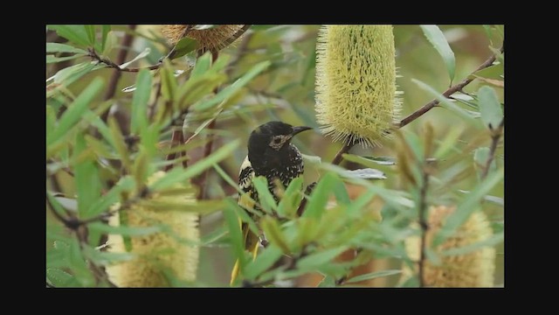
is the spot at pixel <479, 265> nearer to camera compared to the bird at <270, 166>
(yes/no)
Yes
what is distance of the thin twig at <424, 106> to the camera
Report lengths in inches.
37.2
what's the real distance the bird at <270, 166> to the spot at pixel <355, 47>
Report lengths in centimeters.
13.5
